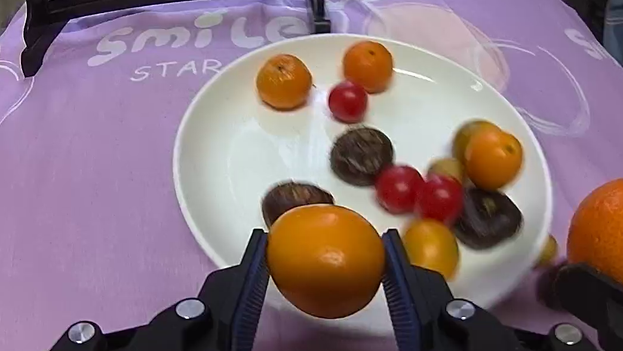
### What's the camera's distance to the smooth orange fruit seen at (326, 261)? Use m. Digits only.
0.100

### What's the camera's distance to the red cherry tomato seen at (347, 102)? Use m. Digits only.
0.270

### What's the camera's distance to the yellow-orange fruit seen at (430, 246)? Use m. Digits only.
0.176

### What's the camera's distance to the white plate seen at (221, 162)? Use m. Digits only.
0.242

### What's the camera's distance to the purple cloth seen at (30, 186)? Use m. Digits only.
0.219

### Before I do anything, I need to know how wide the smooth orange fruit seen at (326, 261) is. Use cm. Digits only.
3.6

